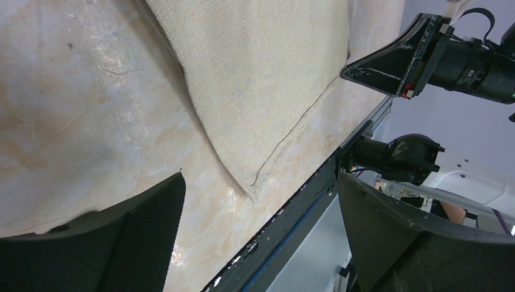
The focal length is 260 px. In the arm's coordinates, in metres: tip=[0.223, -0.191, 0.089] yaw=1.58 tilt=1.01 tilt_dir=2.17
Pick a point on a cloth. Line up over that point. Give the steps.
Cloth: at (260, 50)
Going straight down, the gripper lands at: (176, 148)
Error right in the image ≈ 0.095 m
Error up in the image ≈ 0.066 m
Image right, in the arm's axes = (cos(yaw), sin(yaw)) = (cos(1.58), sin(1.58)) = (-0.009, 1.000)
Image up, in the arm's axes = (-sin(yaw), cos(yaw)) = (-1.000, -0.009)
Move = error right × image right + error up × image up = 0.095 × (-0.009, 1.000) + 0.066 × (-1.000, -0.009) = (-0.067, 0.094) m
Target = tip + move = (0.223, -0.191) + (-0.067, 0.094) = (0.156, -0.097) m
Length of the move = √((-0.067)² + 0.094²) = 0.115 m
Lined up to begin with (within 0.02 m)? 0.115 ≥ 0.02, so no
